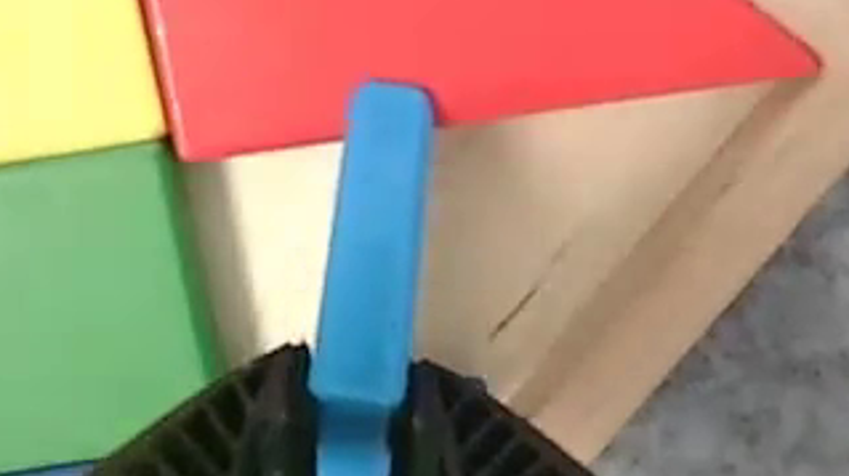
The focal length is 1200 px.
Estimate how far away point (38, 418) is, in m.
0.14
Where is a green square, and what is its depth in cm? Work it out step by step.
Position in the image: (30, 291)
Endpoints: (7, 168), (58, 462)
Apparent span = sqrt((58 - 7)^2 + (462 - 168)^2) = 298 px
Physical span ≈ 3.5 cm
Depth = focal length * physical span / apparent span = 1200 * 3.5 / 298 = 14.1 cm
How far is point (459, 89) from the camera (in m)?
0.13
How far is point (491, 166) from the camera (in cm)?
13.6
